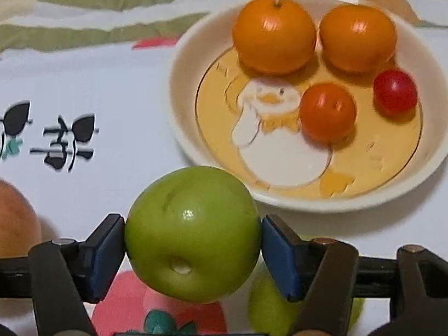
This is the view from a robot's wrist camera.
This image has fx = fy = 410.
(1) Would you mind estimating how wide the green apple at x=191, y=232 is?
A: 0.027 meters
B: 0.044 meters
Solution: B
(2) Is the green apple at x=191, y=232 nearer the camera than the bowl, or is it the reverse?
A: the bowl
B: the green apple
Solution: B
